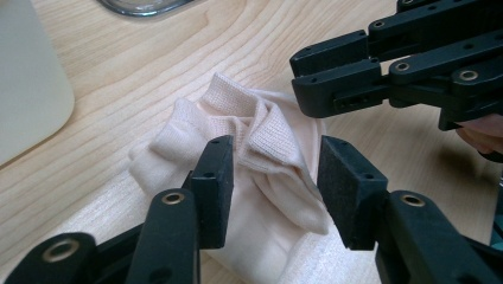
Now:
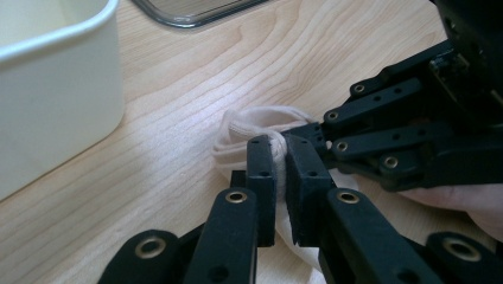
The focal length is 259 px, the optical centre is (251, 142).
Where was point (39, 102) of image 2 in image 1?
out of view
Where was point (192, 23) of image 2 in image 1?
[155, 10]
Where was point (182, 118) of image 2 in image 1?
[140, 109]
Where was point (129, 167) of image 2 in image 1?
[82, 163]
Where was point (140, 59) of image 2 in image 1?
[97, 52]
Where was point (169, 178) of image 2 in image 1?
[124, 171]
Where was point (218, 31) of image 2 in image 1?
[183, 17]
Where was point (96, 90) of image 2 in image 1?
[20, 80]
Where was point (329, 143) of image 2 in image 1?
moved
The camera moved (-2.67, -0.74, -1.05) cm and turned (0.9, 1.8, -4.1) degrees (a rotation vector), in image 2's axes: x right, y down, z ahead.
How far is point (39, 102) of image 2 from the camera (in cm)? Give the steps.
Same point in image 1: out of view, so can't triangulate
Depth by eye: about 9.0 cm
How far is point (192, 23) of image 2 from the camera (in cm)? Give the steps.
Same point in image 1: (155, 10)
Lens distortion: small
Without the rotation = (155, 10) rotated by (-0.9, -1.8, 4.1) degrees = (156, 7)
Disparity in x = 156 - 192 = -36 px
Pixels from centre = 156 - 251 = -95 px
Depth = (focal length * move right - pixels from centre * move ahead) / disparity = (259 * (-2.67) - (-95) * (-1.05)) / (-36) = (-691.53 - 99.75) / (-36) = -791.28 / (-36) = 22.0 cm
